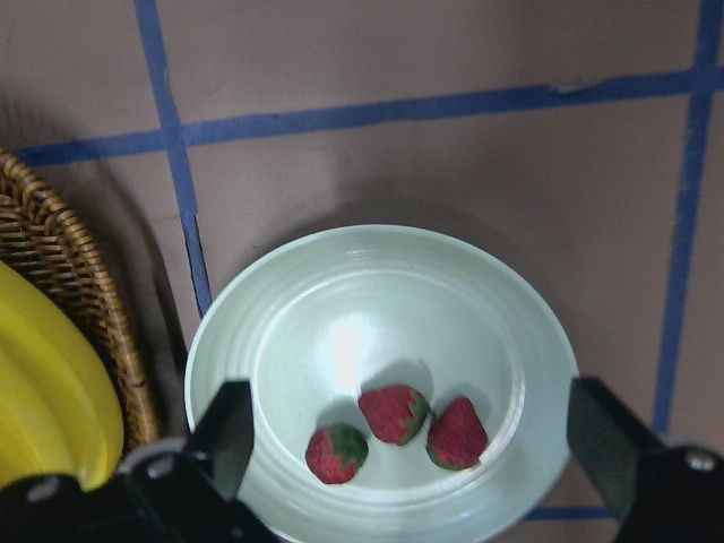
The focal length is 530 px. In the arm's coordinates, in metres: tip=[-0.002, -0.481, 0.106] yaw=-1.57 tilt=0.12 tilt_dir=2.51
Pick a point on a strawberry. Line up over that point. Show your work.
Strawberry: pixel (396, 410)
Going straight down, the gripper lands at: (413, 285)
Error right in the picture ≈ -0.009 m
Error up in the picture ≈ -0.063 m
Picture right, in the arm's axes = (cos(yaw), sin(yaw)) = (cos(-1.57), sin(-1.57)) = (0.001, -1.000)
Picture up, in the arm's axes = (-sin(yaw), cos(yaw)) = (1.000, 0.001)
Move = error right × picture right + error up × picture up = -0.009 × (0.001, -1.000) + (-0.063) × (1.000, 0.001) = (-0.063, 0.009) m
Target = tip + move = (-0.002, -0.481) + (-0.063, 0.009) = (-0.065, -0.472) m
Distance to move = √((-0.063)² + 0.009²) = 0.064 m
Lined up to begin with (within 0.02 m)? 0.064 ≥ 0.02, so no
